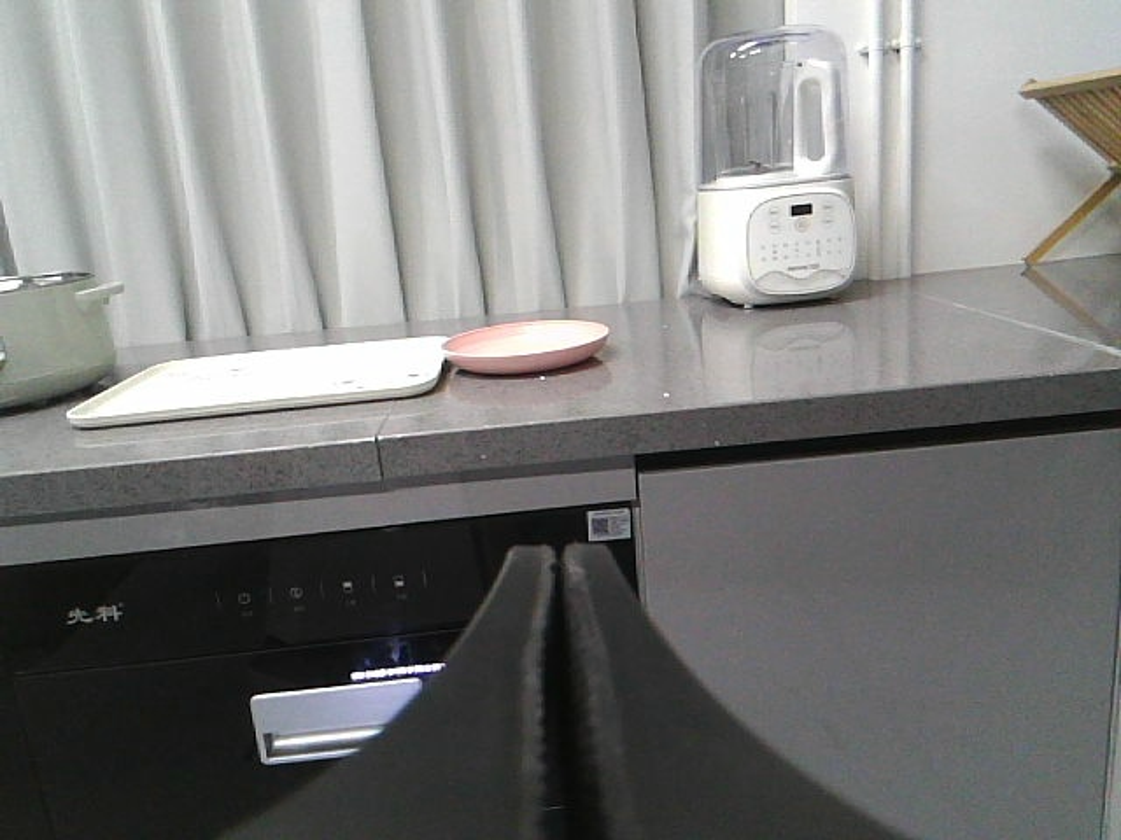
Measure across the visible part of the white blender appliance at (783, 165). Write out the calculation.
Physical size ≈ 20.7 cm
Edges: (700, 170), (845, 162)
Apparent size = √((845 - 700)² + (170 - 162)²) = 145 px
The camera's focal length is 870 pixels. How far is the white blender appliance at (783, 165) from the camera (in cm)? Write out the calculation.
Depth = focal length × physical size / apparent size = 870 × 20.7 / 145 = 124.2 cm
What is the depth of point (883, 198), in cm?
135.1
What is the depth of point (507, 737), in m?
0.07
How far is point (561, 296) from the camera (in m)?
1.38
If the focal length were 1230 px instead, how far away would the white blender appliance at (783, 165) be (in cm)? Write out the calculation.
Depth = focal length × physical size / apparent size = 1230 × 20.7 / 145 = 175.6 cm
